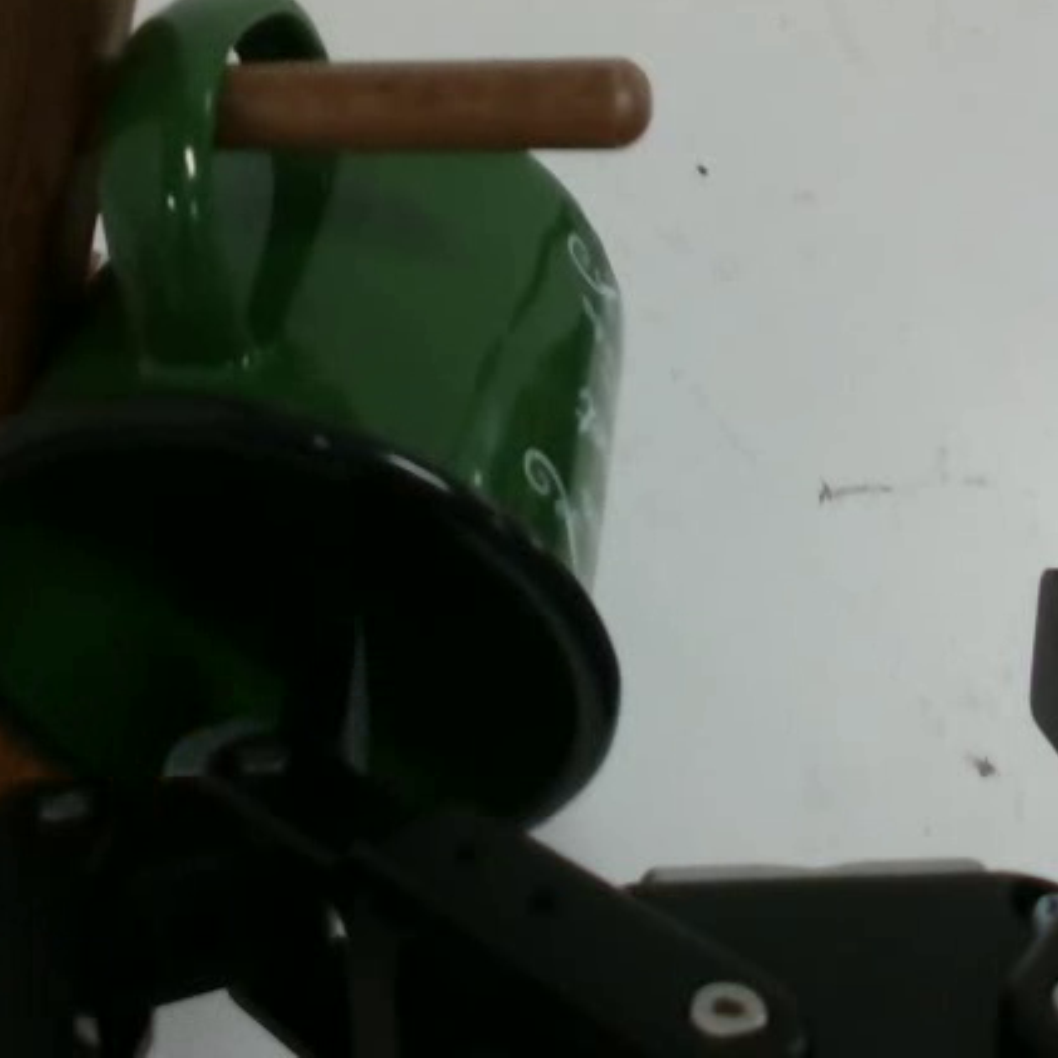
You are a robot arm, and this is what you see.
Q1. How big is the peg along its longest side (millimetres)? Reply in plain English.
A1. Maybe 46 millimeters.

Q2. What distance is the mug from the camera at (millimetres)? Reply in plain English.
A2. 174 millimeters.

